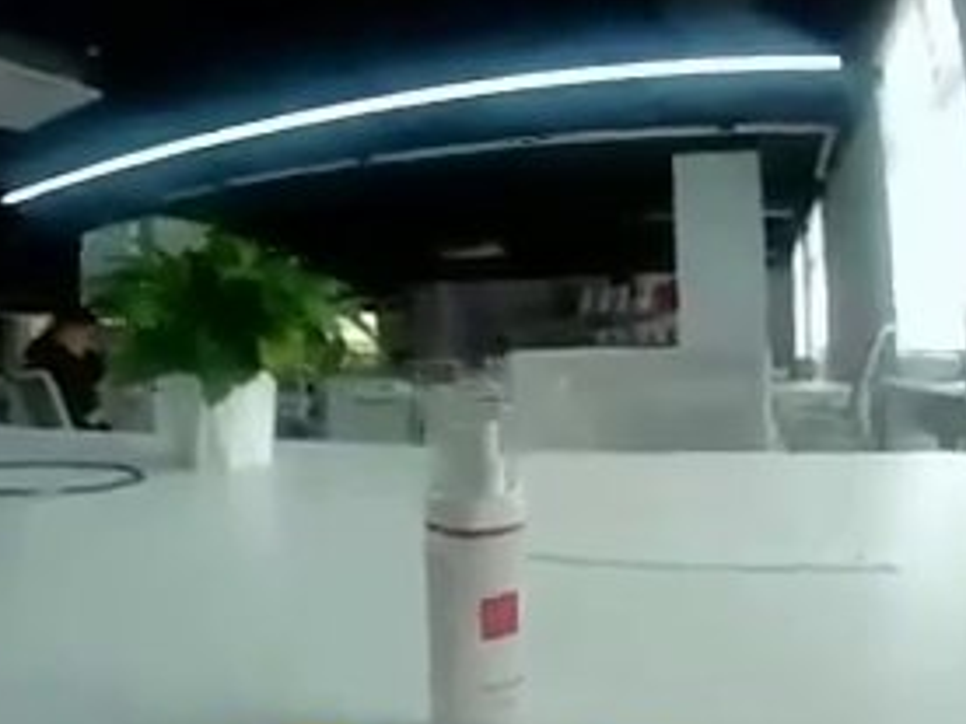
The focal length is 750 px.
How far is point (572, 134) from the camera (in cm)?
482.8
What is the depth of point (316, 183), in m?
5.176
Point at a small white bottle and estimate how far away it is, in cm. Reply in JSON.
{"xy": [474, 512], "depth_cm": 24.1}
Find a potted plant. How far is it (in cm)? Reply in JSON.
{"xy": [225, 313], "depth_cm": 87.6}
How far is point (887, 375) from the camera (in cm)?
240.5
